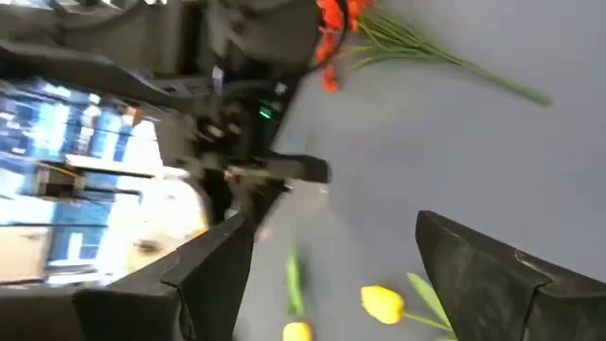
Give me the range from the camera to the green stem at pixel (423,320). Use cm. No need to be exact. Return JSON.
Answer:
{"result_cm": 31}
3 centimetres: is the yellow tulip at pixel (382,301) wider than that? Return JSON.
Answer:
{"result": true}
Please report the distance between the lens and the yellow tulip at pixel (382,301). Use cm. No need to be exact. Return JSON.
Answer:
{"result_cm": 32}
